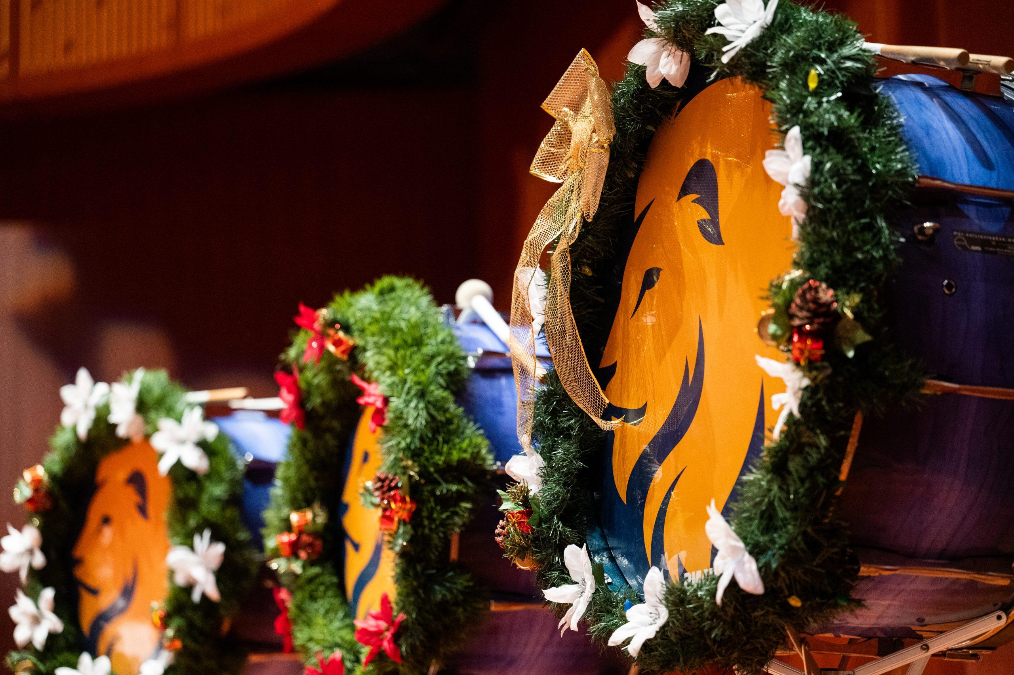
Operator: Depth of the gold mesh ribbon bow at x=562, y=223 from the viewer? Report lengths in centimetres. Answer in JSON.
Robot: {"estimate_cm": 133.2}
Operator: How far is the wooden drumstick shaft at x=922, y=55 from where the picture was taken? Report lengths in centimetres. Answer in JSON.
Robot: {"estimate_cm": 122.0}
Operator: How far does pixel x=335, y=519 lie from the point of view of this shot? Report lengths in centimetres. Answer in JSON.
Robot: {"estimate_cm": 180.7}
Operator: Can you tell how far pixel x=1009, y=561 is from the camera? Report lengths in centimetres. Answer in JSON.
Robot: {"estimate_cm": 116.9}
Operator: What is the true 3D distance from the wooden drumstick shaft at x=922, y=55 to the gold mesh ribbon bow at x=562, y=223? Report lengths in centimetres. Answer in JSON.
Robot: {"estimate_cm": 36.6}
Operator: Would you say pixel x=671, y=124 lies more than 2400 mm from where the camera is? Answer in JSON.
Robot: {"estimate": false}
